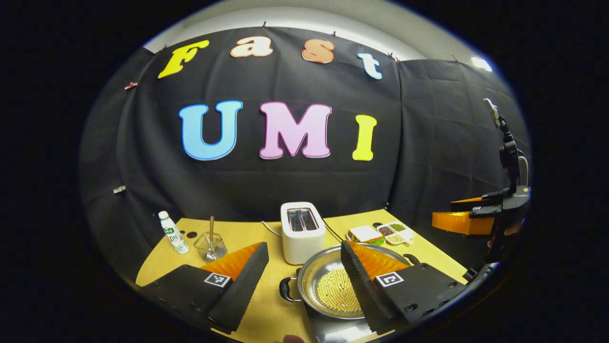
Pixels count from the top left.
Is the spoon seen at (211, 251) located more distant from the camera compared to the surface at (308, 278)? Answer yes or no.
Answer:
Yes.
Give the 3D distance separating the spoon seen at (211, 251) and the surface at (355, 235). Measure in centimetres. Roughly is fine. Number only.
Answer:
50
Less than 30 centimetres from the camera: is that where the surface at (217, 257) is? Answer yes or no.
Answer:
No.
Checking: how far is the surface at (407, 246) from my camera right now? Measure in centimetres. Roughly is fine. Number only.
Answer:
42
